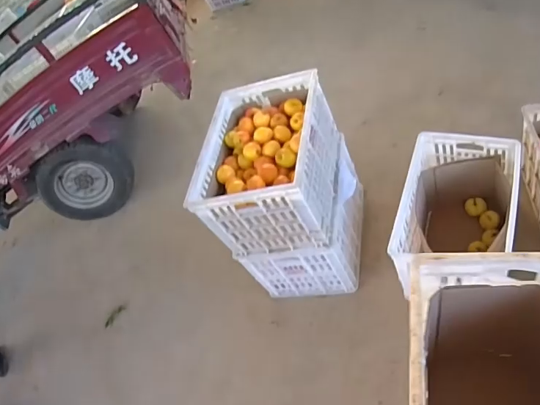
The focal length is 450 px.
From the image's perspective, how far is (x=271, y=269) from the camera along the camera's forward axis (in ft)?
4.827

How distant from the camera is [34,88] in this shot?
1.726 m

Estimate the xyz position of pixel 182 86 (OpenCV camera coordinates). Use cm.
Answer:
(-36.5, -49.4, 183.0)

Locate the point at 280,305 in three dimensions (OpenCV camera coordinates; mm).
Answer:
(36, 366, 1578)

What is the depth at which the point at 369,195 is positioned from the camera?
166.5 centimetres

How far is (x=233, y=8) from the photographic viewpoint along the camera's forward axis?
3.332 metres

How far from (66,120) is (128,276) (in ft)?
2.521

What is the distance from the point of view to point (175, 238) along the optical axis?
6.547 ft

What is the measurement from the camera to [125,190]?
2.243m

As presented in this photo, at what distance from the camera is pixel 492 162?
1341 mm

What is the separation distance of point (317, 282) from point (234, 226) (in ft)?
1.259

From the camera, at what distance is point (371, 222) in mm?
1592

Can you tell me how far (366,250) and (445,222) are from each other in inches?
12.00

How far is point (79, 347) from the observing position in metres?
1.881

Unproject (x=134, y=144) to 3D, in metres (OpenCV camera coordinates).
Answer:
(-0.691, -0.317, 2.232)
